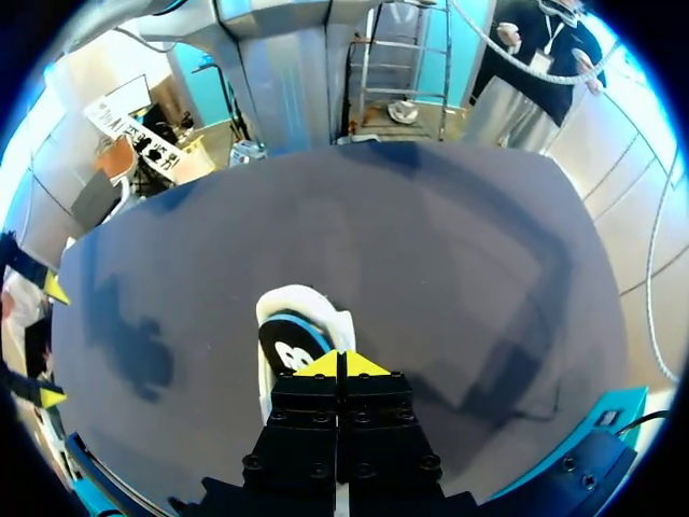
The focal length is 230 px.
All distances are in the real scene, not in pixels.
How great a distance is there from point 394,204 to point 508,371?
29.4 centimetres

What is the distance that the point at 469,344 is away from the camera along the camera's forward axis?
24.1 centimetres

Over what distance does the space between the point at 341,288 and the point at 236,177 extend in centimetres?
27.4

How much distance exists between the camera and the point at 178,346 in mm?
237

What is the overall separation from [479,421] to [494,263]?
22.5 centimetres

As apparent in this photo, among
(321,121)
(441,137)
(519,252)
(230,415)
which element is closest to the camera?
(230,415)

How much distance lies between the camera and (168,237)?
305 millimetres

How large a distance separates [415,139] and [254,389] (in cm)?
187.2

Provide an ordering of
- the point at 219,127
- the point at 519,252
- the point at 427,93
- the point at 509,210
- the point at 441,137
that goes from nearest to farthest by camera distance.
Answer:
the point at 519,252 → the point at 509,210 → the point at 427,93 → the point at 441,137 → the point at 219,127

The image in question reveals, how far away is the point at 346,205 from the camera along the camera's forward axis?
0.322 m

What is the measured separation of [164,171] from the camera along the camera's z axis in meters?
1.338

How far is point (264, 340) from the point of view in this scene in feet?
0.475

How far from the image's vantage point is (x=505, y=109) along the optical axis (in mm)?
645

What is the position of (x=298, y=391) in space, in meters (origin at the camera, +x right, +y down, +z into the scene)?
(-0.016, 0.047, 0.074)

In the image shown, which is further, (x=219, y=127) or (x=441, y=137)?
(x=219, y=127)

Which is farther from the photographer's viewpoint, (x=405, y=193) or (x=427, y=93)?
(x=427, y=93)

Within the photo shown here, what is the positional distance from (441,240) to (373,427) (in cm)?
28.4

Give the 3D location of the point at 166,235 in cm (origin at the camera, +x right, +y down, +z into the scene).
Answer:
(-30.7, -5.0, 30.7)

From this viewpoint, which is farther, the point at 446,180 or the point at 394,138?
the point at 394,138

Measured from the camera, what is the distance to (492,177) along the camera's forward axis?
14.13 inches

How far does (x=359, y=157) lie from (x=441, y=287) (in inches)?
9.95

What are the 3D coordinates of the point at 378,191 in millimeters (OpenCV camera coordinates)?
(54, -111, 333)

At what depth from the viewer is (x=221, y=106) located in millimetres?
1629
